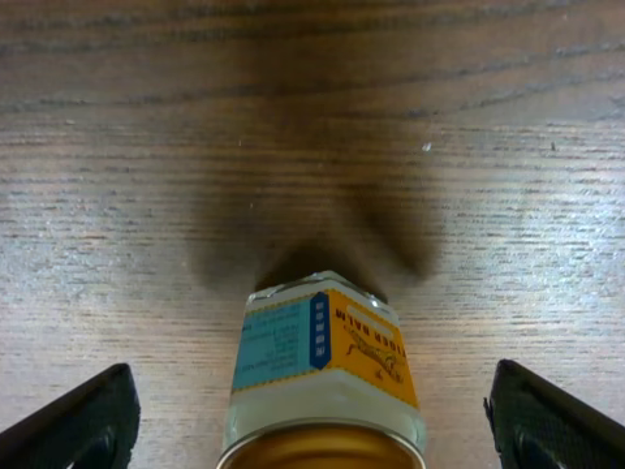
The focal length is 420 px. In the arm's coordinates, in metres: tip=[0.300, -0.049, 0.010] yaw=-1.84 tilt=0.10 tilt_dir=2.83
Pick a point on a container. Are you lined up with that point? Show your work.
Container: at (323, 390)
Where the gripper would land: (315, 315)
Offset right in the image ~ 0.002 m
Offset up in the image ~ 0.015 m (as if seen from straight overhead; perspective puts the point's pixel below the landing spot)
Image right, in the arm's axes = (cos(yaw), sin(yaw)) = (cos(-1.84), sin(-1.84)) = (-0.266, -0.964)
Image up, in the arm's axes = (-sin(yaw), cos(yaw)) = (0.964, -0.266)
Move = offset right * image right + offset up * image up = 0.002 * (-0.266, -0.964) + 0.015 * (0.964, -0.266) = (0.014, -0.006) m
Target = tip + move = (0.300, -0.049) + (0.014, -0.006) = (0.314, -0.055) m
Distance to move = sqrt(0.014**2 + (-0.006)**2) = 0.015 m
Lined up (within 0.02 m)? 0.015 < 0.02, so yes
